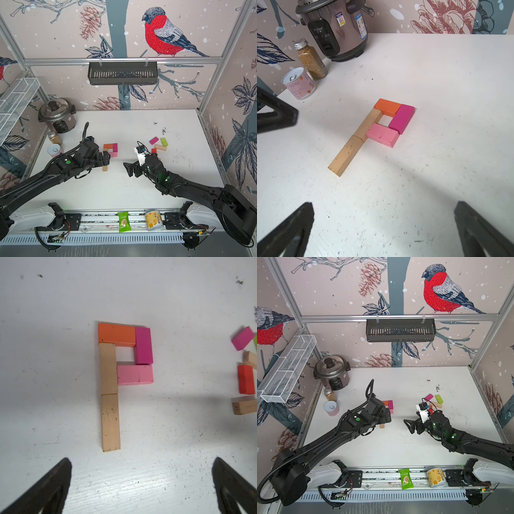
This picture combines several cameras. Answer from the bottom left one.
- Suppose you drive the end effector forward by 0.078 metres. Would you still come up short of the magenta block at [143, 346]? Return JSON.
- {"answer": true}
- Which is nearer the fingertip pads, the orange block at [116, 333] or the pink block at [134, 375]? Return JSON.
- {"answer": "pink block"}
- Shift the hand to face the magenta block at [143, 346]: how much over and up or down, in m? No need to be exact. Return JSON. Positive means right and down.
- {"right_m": 0.01, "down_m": -0.03}
